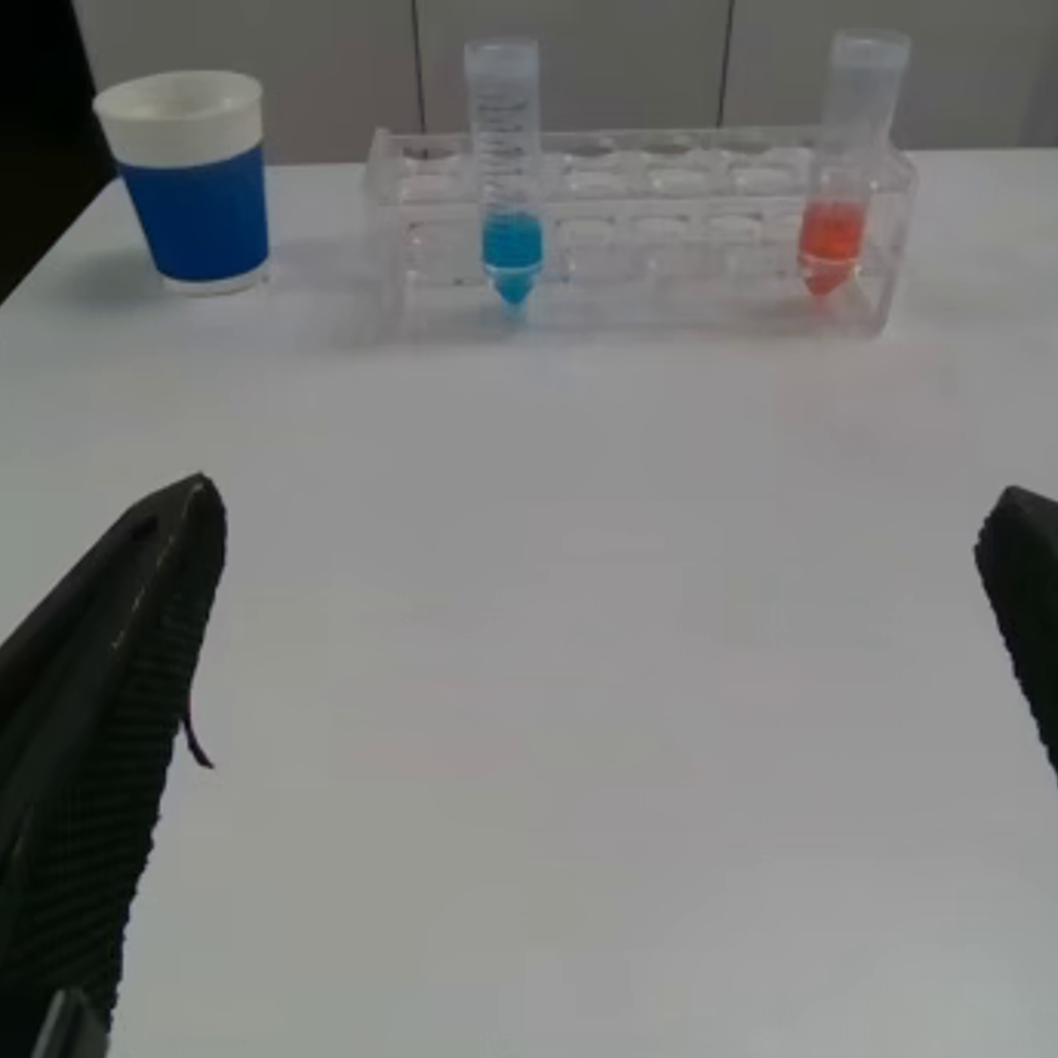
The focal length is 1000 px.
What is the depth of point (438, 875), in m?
0.255
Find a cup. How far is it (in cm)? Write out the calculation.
Location: (207, 201)
Endpoints: (175, 72), (186, 293)
Span in pixels = sqrt((186 - 175)^2 + (293 - 72)^2) = 221 px
Real span: about 10.8 cm
Depth = focal length * real span / span in pixels = 1000 * 10.8 / 221 = 48.9 cm
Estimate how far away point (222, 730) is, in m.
0.293
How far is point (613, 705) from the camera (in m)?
0.296
